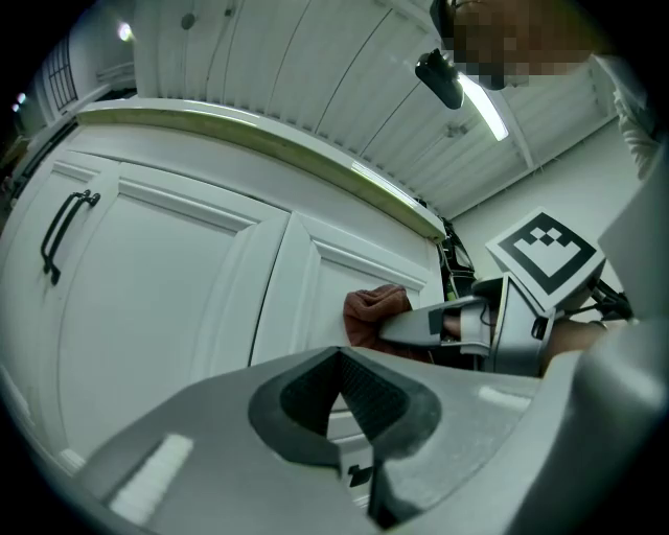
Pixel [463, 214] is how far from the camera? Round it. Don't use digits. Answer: Two hundred thirty-six centimetres.
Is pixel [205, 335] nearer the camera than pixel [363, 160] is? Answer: Yes.
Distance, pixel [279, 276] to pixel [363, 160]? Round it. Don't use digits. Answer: Two hundred fifty-eight centimetres.
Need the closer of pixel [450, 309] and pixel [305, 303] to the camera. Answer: Pixel [450, 309].
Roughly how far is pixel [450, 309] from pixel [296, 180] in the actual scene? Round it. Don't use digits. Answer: Twenty-five centimetres.
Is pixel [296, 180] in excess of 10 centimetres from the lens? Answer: Yes.
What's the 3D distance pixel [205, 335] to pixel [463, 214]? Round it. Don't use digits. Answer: Three hundred fifty-one centimetres.
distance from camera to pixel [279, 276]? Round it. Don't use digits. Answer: Sixteen centimetres.
